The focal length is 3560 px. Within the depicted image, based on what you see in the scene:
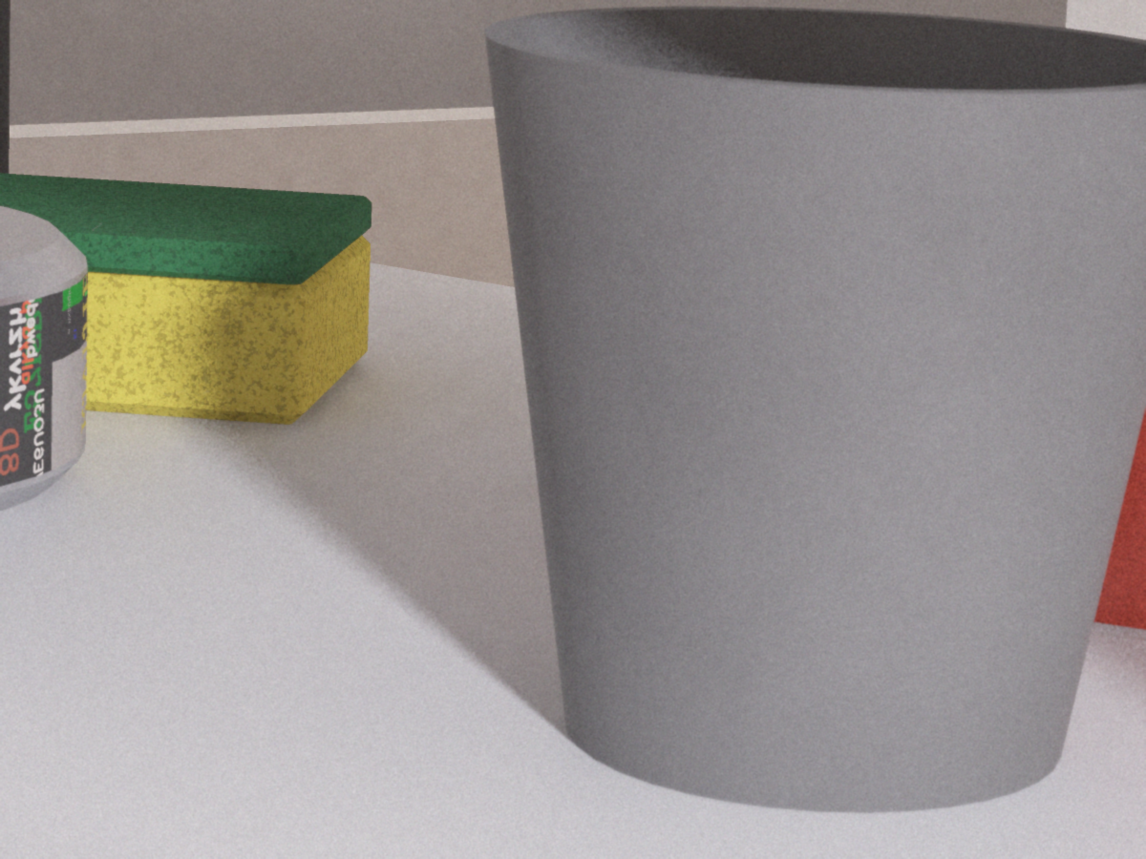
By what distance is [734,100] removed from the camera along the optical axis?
0.354m

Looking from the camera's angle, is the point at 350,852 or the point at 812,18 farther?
the point at 812,18

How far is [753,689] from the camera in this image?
37.5 cm

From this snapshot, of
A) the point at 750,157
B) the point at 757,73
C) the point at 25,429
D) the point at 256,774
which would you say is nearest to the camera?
the point at 750,157

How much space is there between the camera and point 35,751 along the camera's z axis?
0.388 meters

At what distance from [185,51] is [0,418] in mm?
3114

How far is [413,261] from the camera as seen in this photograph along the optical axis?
2.959ft

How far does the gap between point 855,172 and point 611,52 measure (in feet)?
0.226

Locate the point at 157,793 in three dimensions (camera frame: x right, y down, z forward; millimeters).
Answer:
(-44, 38, 376)

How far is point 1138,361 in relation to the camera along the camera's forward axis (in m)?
0.379

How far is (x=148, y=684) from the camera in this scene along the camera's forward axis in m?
0.414

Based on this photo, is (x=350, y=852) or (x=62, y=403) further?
(x=62, y=403)

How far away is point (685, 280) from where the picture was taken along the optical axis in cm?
36.3

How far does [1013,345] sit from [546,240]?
0.051m

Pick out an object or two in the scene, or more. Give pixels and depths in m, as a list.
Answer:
- cup (825,386): 0.362 m

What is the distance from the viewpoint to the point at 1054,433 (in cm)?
37.1

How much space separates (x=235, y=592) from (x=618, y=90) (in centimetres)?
12.0

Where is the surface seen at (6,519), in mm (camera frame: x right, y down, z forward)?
(-78, 12, 488)
